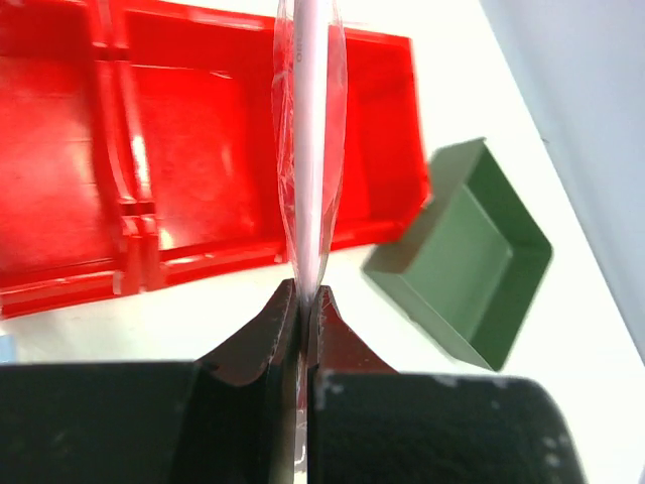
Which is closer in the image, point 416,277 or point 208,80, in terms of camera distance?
point 208,80

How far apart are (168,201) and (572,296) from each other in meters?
0.636

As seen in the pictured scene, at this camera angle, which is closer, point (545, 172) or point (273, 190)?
point (273, 190)

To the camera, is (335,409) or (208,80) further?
(208,80)

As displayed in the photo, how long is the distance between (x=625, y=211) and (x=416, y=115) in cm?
48.6

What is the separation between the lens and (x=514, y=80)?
1.830 feet

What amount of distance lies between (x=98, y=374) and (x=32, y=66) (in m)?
0.315

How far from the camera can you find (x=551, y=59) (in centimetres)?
53.5

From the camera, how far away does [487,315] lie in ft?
1.648

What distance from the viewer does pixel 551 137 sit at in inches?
23.91

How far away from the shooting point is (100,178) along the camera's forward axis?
0.937ft

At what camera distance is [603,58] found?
494 mm

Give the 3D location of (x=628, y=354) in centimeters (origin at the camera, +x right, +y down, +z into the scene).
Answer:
(59.1, 20.7, 75.1)

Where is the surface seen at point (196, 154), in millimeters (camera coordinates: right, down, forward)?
(-101, -74, 320)

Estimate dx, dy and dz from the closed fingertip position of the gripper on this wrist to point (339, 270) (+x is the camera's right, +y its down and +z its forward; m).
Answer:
(0.024, 0.007, 0.250)

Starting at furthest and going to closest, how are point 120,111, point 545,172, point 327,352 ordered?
1. point 545,172
2. point 120,111
3. point 327,352

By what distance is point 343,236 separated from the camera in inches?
13.64

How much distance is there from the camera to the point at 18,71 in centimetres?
25.8

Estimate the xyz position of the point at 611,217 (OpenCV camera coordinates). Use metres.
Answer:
(0.476, -0.048, 0.640)

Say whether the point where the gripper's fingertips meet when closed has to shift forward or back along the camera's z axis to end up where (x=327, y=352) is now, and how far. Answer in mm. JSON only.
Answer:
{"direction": "back", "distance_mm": 67}

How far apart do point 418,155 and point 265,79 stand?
148 millimetres

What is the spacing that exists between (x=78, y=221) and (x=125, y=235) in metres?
0.078

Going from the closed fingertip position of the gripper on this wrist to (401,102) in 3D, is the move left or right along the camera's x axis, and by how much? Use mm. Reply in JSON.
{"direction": "right", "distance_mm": 76}

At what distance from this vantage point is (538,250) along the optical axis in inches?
19.85

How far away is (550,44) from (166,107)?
19.83 inches

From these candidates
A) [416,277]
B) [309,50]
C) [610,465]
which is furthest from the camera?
[610,465]

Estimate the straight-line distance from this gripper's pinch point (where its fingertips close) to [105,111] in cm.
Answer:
16.8
